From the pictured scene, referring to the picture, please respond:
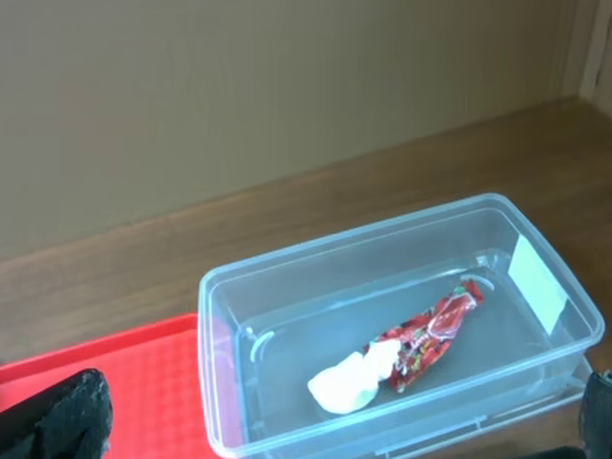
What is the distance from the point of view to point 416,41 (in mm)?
638

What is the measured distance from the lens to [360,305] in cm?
53.6

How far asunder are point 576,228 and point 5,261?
0.755 meters

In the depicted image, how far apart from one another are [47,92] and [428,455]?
0.558 m

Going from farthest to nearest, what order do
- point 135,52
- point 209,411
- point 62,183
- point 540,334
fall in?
point 62,183 > point 135,52 > point 540,334 > point 209,411

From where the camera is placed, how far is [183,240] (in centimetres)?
67.4

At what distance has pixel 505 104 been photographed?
73.8 centimetres

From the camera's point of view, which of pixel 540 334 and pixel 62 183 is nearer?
pixel 540 334

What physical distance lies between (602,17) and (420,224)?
0.464 m

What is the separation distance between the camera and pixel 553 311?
429 mm

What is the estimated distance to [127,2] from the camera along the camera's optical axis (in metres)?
0.536

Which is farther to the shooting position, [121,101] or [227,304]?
[121,101]

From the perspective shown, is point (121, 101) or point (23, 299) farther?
point (23, 299)

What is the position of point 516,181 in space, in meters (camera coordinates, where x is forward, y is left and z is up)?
(0.638, -0.284, 0.064)

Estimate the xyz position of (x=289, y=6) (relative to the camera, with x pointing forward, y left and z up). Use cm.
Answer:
(57.5, 1.9, 26.5)

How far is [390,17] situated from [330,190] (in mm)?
243

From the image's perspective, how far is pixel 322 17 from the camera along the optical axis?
59.1 centimetres

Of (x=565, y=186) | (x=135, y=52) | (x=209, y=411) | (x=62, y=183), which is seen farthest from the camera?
(x=62, y=183)

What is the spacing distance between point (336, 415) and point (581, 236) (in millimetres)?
351

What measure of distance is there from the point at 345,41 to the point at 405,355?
39.5cm

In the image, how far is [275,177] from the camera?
73.0cm

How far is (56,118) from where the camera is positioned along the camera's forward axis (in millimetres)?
603

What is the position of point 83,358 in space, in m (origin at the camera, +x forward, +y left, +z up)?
(0.557, 0.240, -0.140)
